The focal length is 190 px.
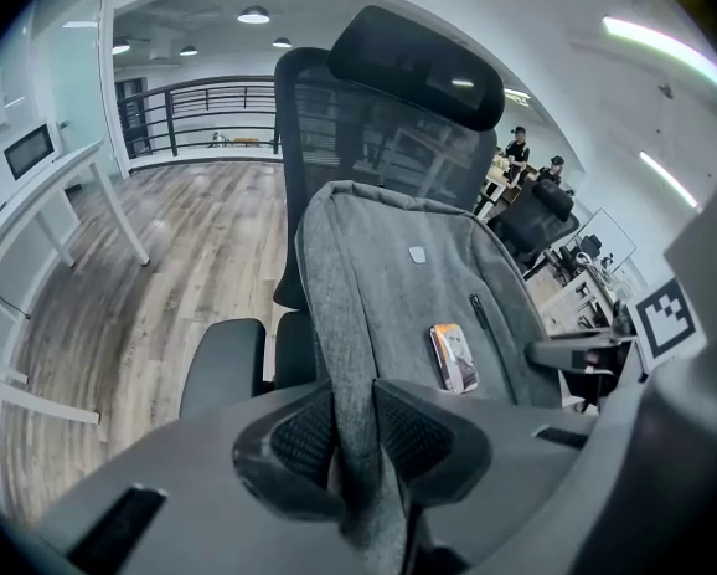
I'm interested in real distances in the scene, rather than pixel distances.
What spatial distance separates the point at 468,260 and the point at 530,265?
1408 mm

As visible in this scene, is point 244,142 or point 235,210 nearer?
point 235,210

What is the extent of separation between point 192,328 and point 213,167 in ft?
7.04

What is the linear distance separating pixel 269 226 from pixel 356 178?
3.974ft

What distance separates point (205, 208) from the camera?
1267 mm

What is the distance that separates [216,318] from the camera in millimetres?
824

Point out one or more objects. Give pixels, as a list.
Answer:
- mesh backrest (370, 126)
- bag (408, 299)

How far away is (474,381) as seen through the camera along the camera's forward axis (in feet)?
0.50

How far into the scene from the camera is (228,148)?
2.00 m

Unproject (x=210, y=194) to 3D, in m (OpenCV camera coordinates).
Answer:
(-1.400, -0.881, 1.391)

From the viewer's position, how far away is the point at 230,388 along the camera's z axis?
0.552 feet

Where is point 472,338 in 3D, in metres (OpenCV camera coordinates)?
(0.124, 0.056, 0.184)

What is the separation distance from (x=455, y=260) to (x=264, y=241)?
1286mm

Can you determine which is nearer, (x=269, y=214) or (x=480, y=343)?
(x=480, y=343)

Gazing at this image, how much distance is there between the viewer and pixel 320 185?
0.32 m

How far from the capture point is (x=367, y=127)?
0.953 ft

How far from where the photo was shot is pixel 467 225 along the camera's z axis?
0.832 ft

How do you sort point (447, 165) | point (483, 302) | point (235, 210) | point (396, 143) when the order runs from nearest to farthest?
point (483, 302), point (396, 143), point (447, 165), point (235, 210)
